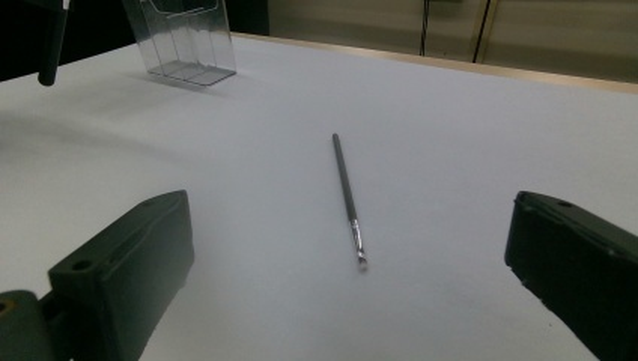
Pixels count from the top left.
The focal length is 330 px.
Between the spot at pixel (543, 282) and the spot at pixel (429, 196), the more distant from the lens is the spot at pixel (429, 196).
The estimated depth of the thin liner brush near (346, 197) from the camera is 0.230 m.
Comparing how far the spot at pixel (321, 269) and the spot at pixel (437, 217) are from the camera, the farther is the spot at pixel (437, 217).
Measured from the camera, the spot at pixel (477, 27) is 1.303 m away.
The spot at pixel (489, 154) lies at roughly 0.269 m from the camera.
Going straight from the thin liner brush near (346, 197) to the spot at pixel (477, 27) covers 1.387 m.
